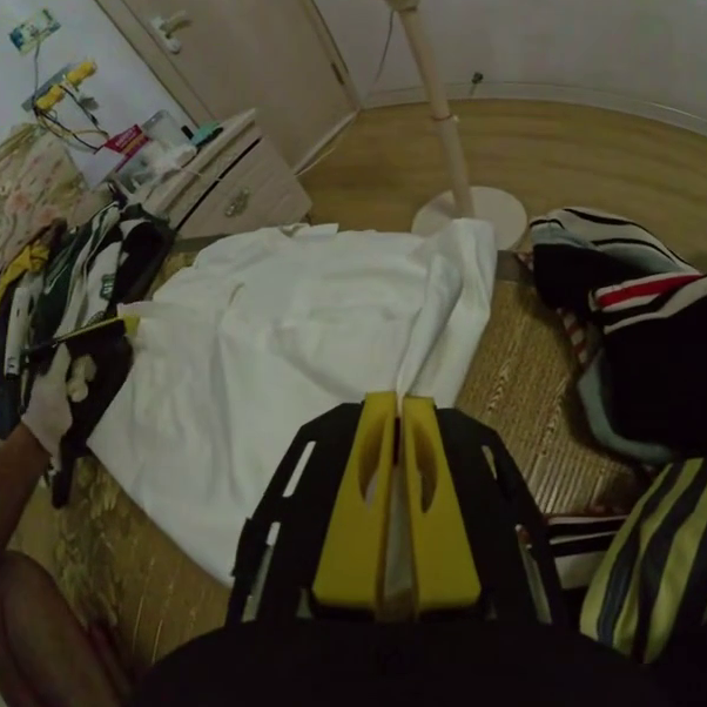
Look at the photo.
From where the picture was taken, the point at column 667, row 303 is about 20.7 cm away.
The point at column 565, row 428 is at a depth of 29.5 cm.
Of the point at column 199, row 322 and the point at column 600, row 175, the more remote from the camera is the point at column 600, row 175.
The distance from the camera to the point at column 615, row 364 is 24.1 cm.
Measured point to point, the point at column 666, row 278 and the point at column 199, row 322 are 70.9 cm apart.
Of the point at column 470, row 200 and the point at column 666, row 278, the shallower in depth is the point at column 666, row 278.
